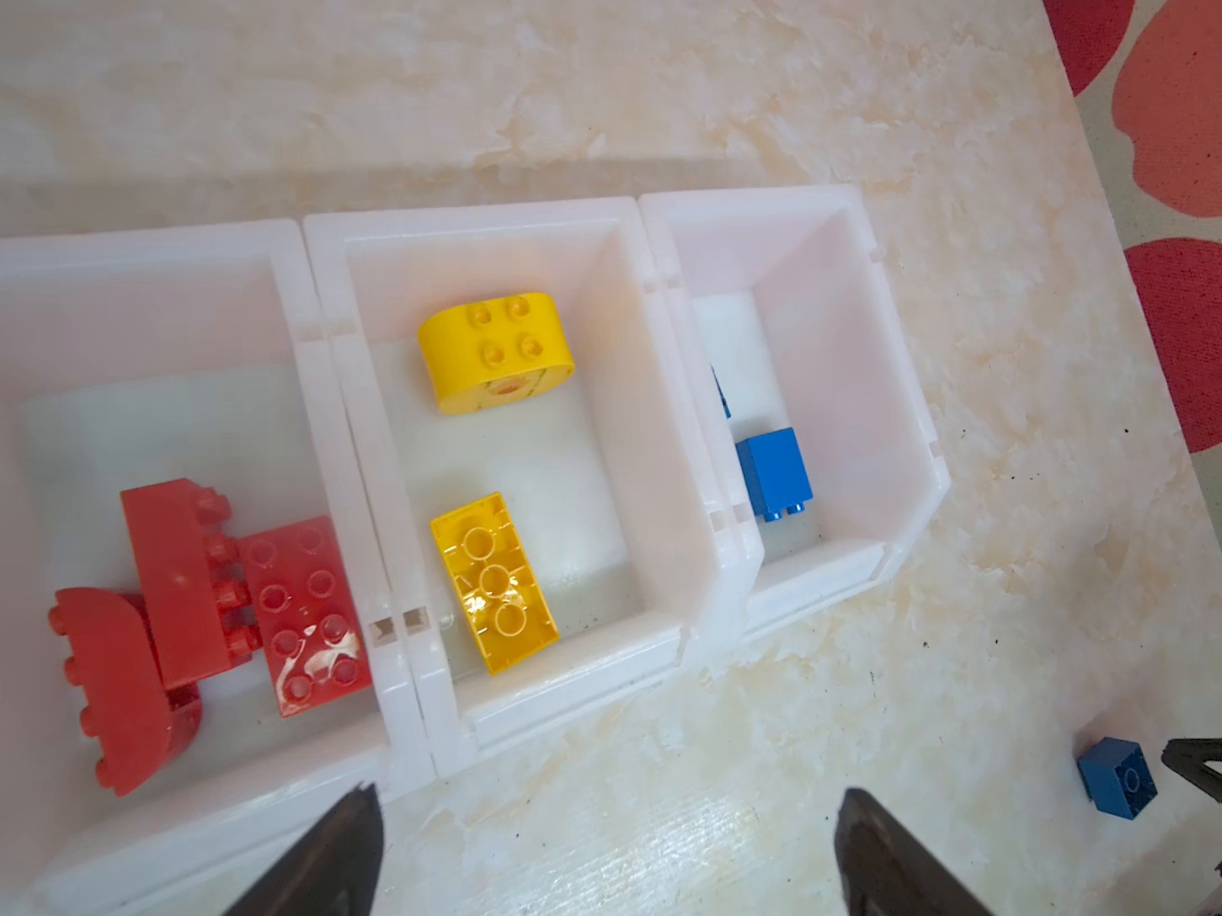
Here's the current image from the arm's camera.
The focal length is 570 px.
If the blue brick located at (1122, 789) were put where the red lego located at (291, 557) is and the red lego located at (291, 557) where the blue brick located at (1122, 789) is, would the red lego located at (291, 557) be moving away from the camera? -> yes
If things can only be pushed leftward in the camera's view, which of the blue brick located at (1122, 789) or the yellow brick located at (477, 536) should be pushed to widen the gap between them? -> the yellow brick
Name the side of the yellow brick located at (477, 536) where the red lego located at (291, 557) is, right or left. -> left
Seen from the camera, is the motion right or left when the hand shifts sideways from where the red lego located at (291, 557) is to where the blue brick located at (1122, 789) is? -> right
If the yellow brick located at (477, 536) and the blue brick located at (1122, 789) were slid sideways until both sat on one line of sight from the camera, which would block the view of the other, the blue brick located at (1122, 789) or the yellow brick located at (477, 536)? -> the yellow brick
